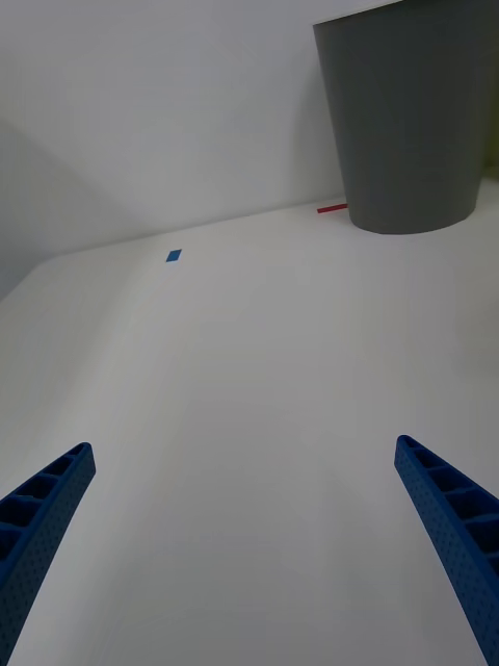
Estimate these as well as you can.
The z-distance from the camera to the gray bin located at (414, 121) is 16.0in.
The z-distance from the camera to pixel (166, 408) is 13.3in.
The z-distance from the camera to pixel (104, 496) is 11.1in.
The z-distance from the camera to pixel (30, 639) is 8.5in.
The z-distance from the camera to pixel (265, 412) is 12.1in.
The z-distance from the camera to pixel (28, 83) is 22.5in.
